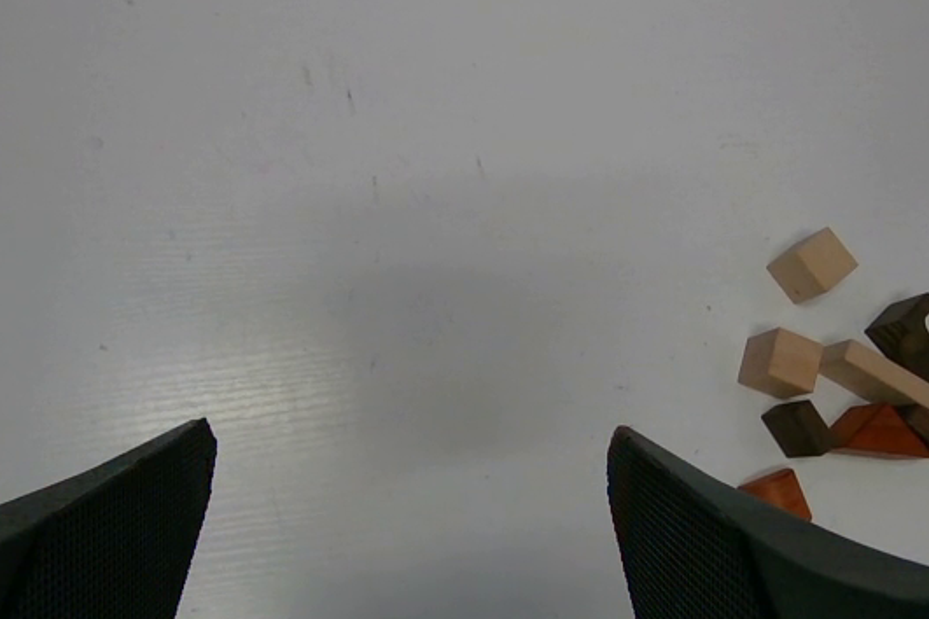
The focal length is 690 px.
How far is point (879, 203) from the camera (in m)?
0.445
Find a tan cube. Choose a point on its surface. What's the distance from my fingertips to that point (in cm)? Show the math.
Where the fingertips would meet: at (405, 435), depth: about 14.9 cm
Tan cube: at (810, 270), depth: about 39.6 cm
Forward = object depth - fingertip depth = 39.6 - 14.9 = 24.7 cm
Right of the fingertips: about 22.6 cm
Down from the fingertips: about -6.7 cm
Total distance = sqrt(forward^2 + right^2 + down^2) = sqrt(24.7^2 + 22.6^2 + (-6.7)^2) = 34.1 cm
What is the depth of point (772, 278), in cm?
42.3
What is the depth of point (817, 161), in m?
0.444
